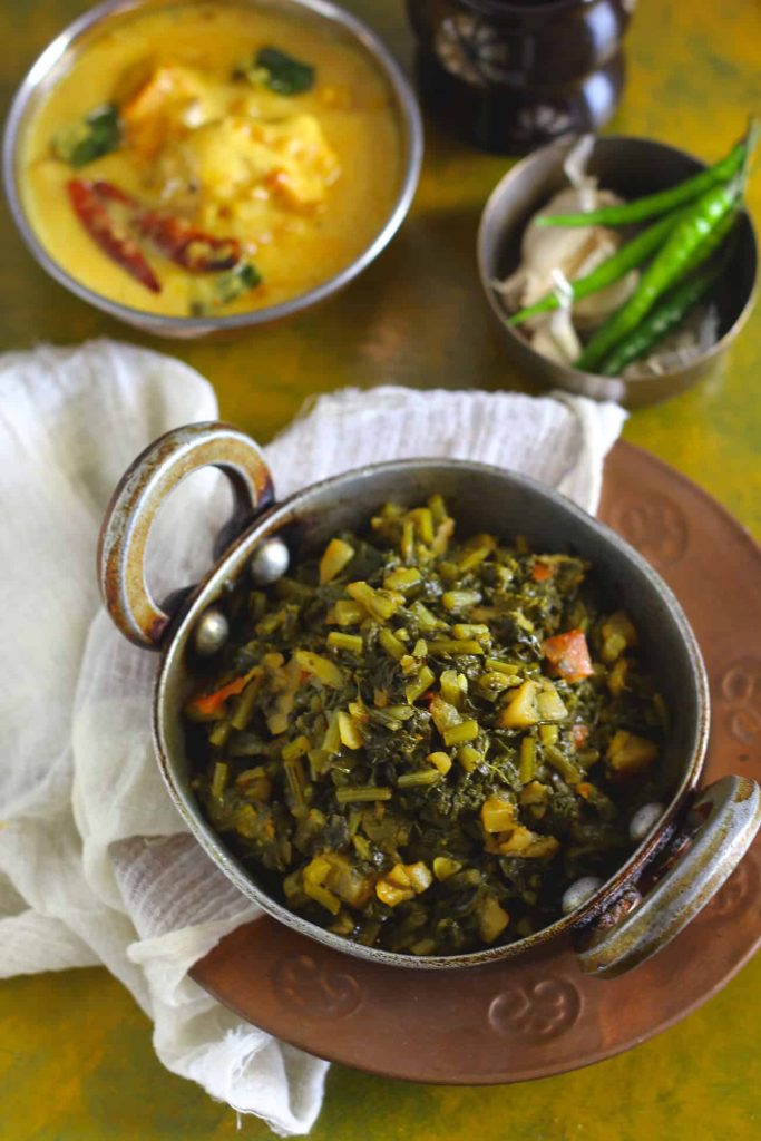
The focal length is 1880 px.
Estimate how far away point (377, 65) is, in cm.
71.2
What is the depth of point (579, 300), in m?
0.683
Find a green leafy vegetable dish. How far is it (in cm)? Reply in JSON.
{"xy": [427, 734], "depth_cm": 52.3}
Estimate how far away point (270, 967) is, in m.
0.551
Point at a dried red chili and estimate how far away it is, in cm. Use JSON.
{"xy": [109, 232], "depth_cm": 67.9}
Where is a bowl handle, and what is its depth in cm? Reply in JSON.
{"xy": [148, 504], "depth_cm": 52.7}
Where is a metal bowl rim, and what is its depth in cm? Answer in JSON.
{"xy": [231, 859], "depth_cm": 53.4}
